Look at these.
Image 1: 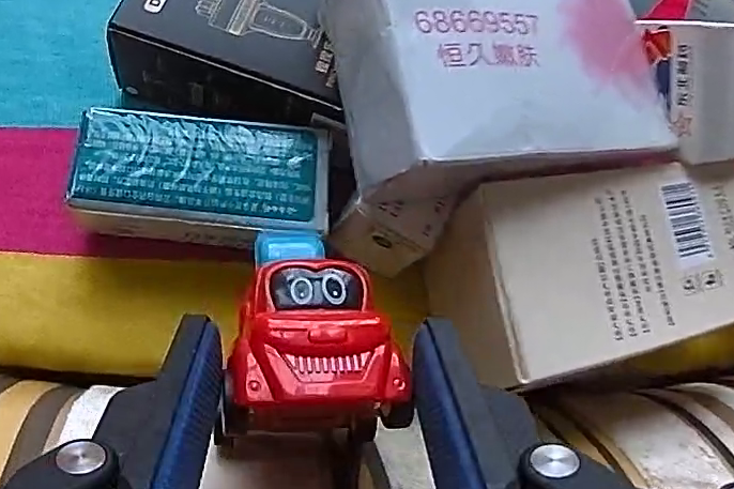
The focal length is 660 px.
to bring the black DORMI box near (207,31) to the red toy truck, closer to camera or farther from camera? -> Closer.
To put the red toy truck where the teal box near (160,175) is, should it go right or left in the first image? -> Left.
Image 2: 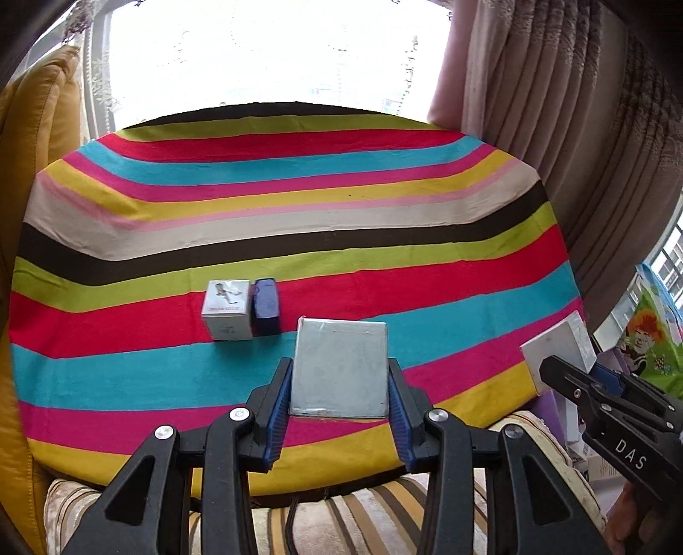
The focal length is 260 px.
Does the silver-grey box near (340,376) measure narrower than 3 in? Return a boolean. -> True
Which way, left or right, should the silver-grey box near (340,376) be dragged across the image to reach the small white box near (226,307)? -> Left.
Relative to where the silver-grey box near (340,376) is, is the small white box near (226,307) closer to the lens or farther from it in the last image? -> Farther.
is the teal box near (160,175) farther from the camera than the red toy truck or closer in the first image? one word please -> Farther.
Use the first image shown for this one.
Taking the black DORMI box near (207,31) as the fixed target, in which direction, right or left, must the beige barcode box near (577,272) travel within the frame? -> Left.
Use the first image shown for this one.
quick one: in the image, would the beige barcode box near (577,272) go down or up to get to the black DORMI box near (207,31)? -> Up.
